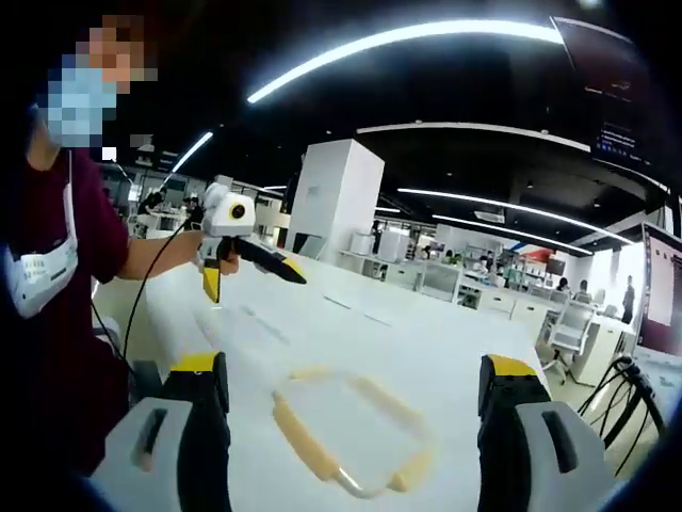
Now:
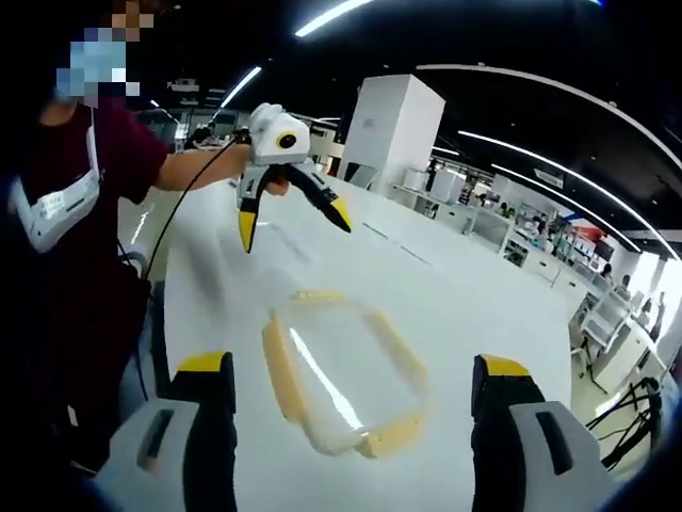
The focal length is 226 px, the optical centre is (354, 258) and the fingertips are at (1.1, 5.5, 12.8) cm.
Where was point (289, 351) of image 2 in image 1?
[303, 422]
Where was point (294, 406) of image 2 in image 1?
[324, 467]
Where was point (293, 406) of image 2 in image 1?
[324, 467]
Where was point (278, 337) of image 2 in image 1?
[289, 414]
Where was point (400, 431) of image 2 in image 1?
[418, 466]
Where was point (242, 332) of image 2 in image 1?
[253, 415]
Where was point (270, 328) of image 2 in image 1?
[278, 408]
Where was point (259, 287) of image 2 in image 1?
[253, 371]
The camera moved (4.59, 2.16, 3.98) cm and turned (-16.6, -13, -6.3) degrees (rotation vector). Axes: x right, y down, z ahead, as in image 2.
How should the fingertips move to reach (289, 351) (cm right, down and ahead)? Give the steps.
Same point in image 1: (303, 422)
Lens distortion: too large to triangulate
Depth ≈ 22.6 cm
Right of the camera ≈ -7.2 cm
Down from the camera ≈ 10.2 cm
From the fingertips = (right, down, depth) - fingertips = (-7.2, 10.2, 22.6) - (1.1, 5.5, 12.8) = (-8.3, 4.7, 9.8) cm
Between the fingers? no
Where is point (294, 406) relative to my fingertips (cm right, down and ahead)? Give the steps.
Same point in image 1: (324, 467)
Lens distortion: too large to triangulate
Depth ≈ 16.2 cm
Right of the camera ≈ -5.3 cm
Down from the camera ≈ 13.0 cm
From the fingertips = (right, down, depth) - fingertips = (-5.3, 13.0, 16.2) - (1.1, 5.5, 12.8) = (-6.4, 7.5, 3.4) cm
Between the fingers? no
